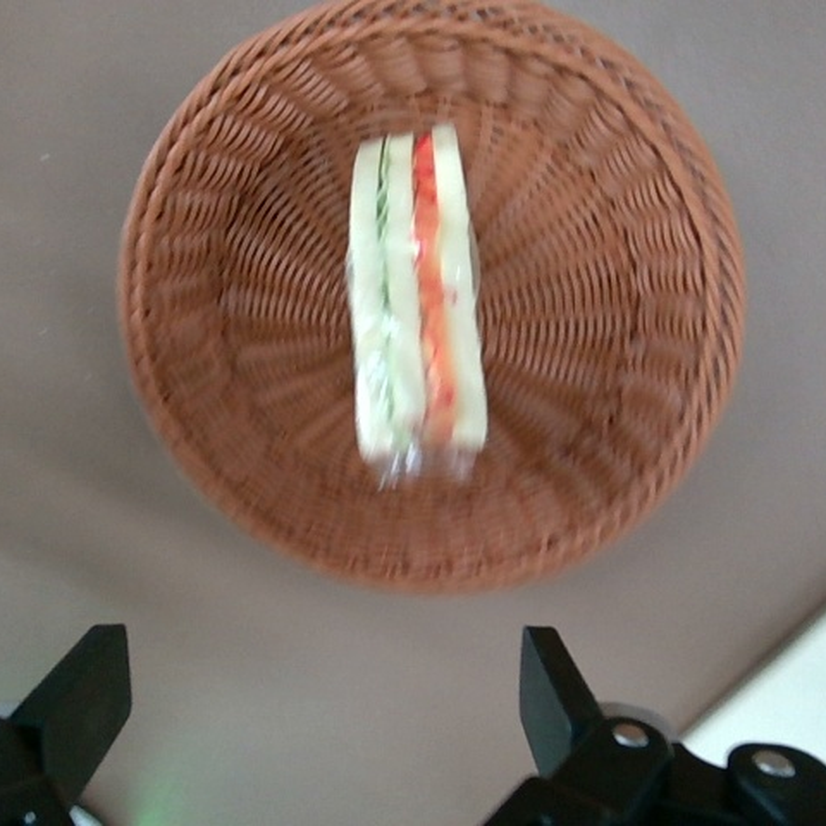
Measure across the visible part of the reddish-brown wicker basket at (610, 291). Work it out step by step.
Physical size ≈ 28.5 cm
Edge pixels: (121, 295), (742, 295)
Size in the image = 742 - 121 = 621 px
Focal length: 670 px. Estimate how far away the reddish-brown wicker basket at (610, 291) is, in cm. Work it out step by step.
Depth = focal length · physical size / size in the image = 670 · 28.5 / 621 = 30.7 cm
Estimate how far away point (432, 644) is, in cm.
46.4
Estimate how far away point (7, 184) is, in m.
0.366
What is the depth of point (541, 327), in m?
0.348
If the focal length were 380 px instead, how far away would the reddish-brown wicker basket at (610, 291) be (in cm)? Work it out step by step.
Depth = focal length · physical size / size in the image = 380 · 28.5 / 621 = 17.4 cm
